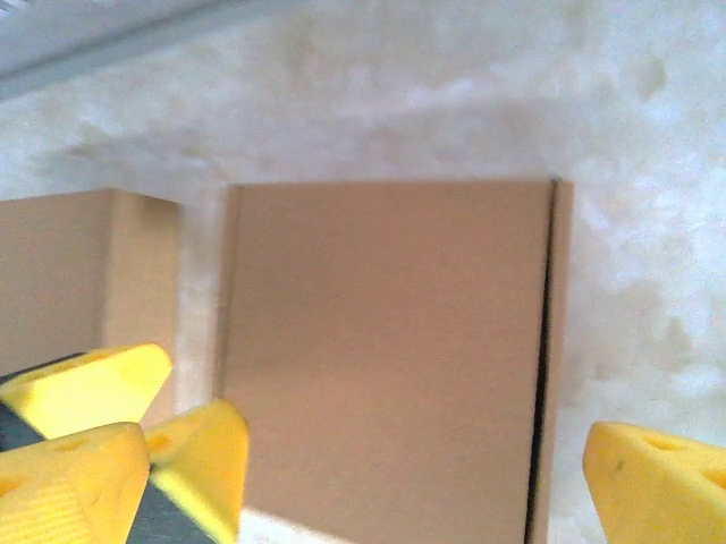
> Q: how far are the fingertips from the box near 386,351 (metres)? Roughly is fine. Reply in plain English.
The gap from the gripper tips to the box near 386,351 is around 0.09 metres.
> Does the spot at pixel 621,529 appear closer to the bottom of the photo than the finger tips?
Yes.
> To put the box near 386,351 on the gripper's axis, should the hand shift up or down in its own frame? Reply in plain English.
In the end effector's frame, the vertical direction toward the box near 386,351 is down.
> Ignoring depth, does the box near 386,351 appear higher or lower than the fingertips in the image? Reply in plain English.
In the image, the box near 386,351 appears higher than the fingertips.
